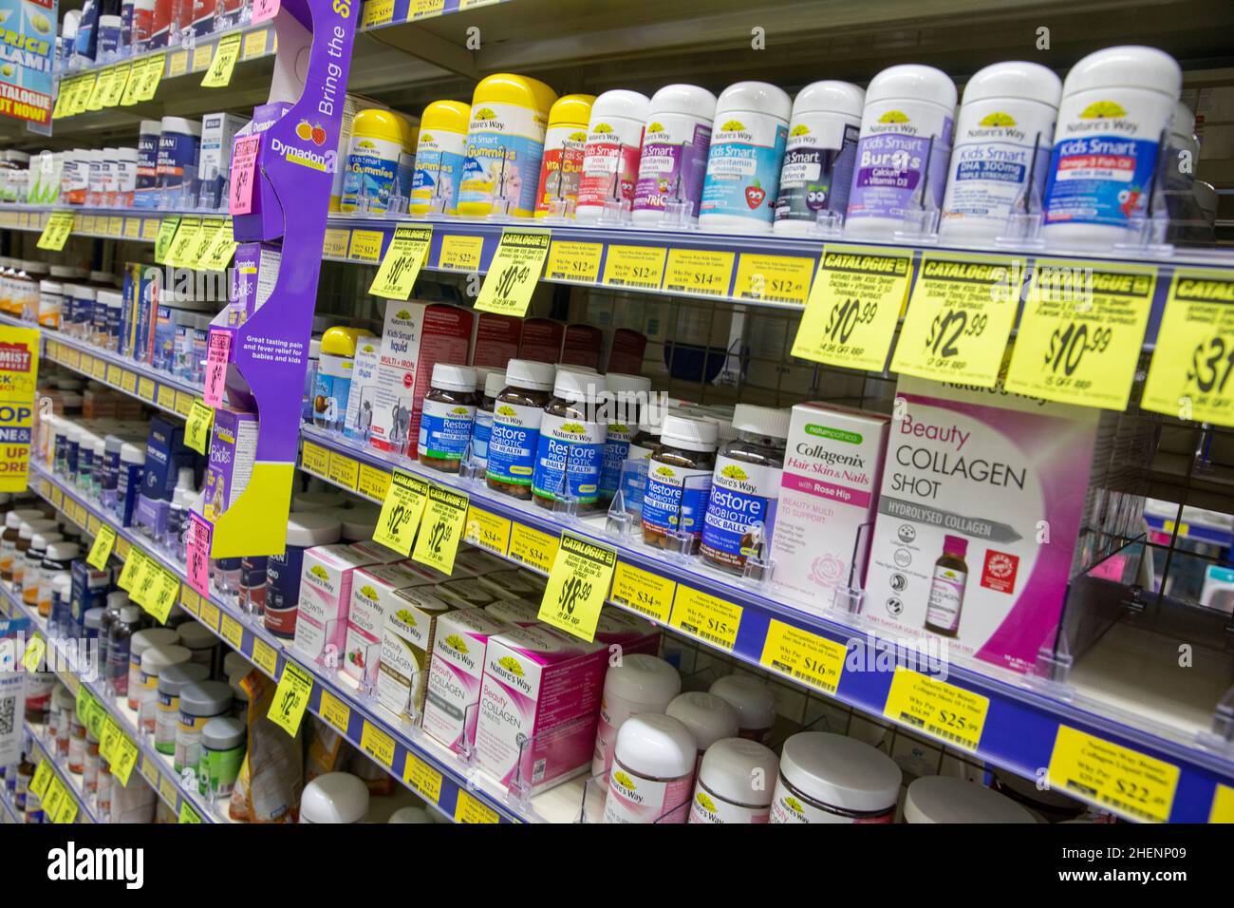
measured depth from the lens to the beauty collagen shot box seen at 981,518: 561 mm
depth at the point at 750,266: 615 mm
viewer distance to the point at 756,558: 639 mm
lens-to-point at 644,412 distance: 798 mm
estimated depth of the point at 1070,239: 503 mm
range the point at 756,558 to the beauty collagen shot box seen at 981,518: 144 mm
